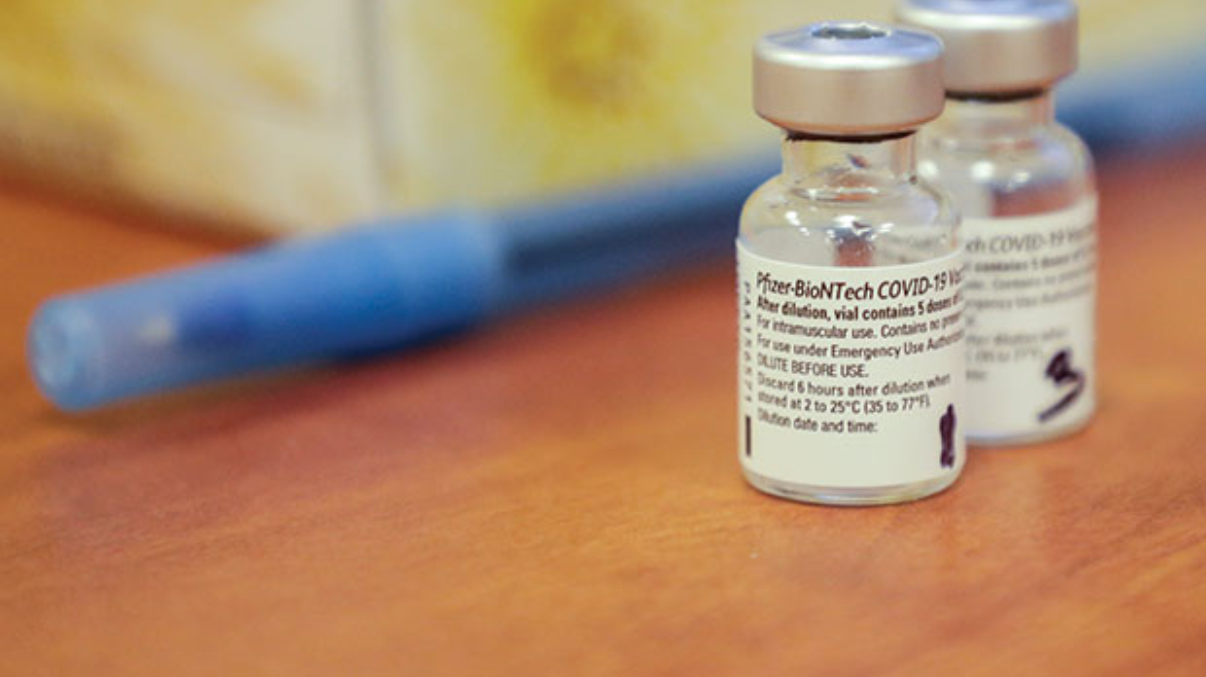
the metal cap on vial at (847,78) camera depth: 21.1 centimeters
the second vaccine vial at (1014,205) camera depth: 23.2 centimeters
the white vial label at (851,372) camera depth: 21.7 centimeters
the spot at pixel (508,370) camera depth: 25.8 centimeters
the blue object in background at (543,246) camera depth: 26.8 centimeters
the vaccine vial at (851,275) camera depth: 21.5 centimeters
